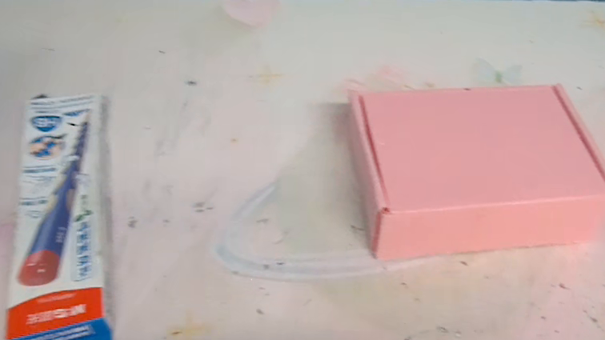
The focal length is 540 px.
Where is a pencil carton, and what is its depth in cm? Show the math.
Pixel: (56, 318)
Endpoints: (14, 240), (105, 238)
Span in pixels = sqrt((105 - 14)^2 + (240 - 238)^2) = 91 px
Real span ≈ 5.0 cm
Depth = focal length * real span / span in pixels = 540 * 5.0 / 91 = 29.7 cm
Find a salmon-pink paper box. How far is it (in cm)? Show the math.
Pixel: (482, 171)
Endpoints: (478, 88), (492, 249)
Span in pixels = sqrt((492 - 478)^2 + (249 - 88)^2) = 162 px
Real span ≈ 10.8 cm
Depth = focal length * real span / span in pixels = 540 * 10.8 / 162 = 36.0 cm
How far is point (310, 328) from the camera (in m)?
0.308
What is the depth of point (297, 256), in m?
0.337
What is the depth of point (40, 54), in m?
0.439
